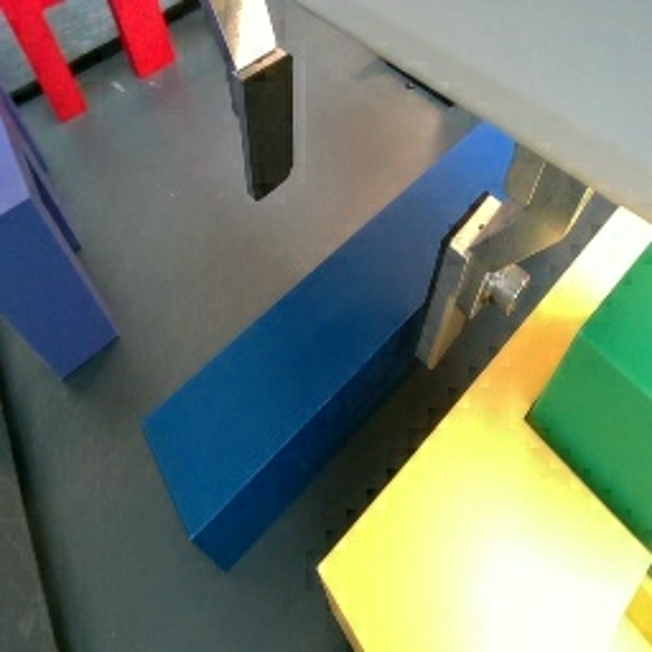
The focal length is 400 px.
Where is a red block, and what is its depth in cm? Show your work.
Location: (141, 24)
Edges: (122, 40), (165, 26)
Size in the image = sqrt((165 - 122)^2 + (40 - 26)^2) = 45 px
True size: about 3.2 cm
Distance = focal length * true size / size in the image = 400 * 3.2 / 45 = 28.4 cm
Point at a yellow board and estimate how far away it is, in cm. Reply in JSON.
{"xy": [485, 541], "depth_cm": 9.2}
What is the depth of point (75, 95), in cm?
28.5
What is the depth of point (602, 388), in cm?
8.4
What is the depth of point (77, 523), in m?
0.156
